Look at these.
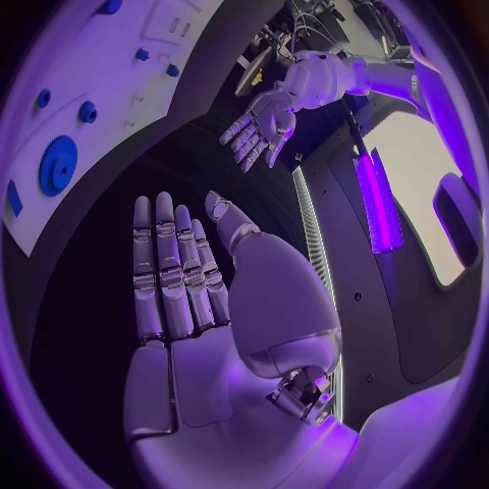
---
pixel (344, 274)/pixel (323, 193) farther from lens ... pixel (323, 193)
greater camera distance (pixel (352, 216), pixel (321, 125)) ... pixel (321, 125)
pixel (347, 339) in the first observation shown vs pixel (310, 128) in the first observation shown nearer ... pixel (347, 339) in the first observation shown
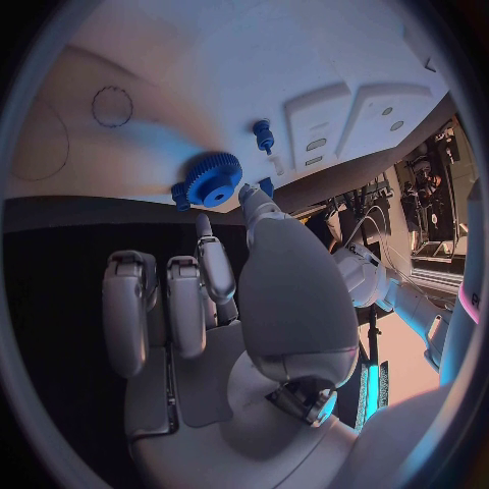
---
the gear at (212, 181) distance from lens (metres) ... 0.12
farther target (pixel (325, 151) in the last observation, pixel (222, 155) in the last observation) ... pixel (325, 151) in the last observation
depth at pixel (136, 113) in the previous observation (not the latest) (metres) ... 0.17
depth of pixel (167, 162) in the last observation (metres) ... 0.10
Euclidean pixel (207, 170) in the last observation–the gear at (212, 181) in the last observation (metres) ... 0.01
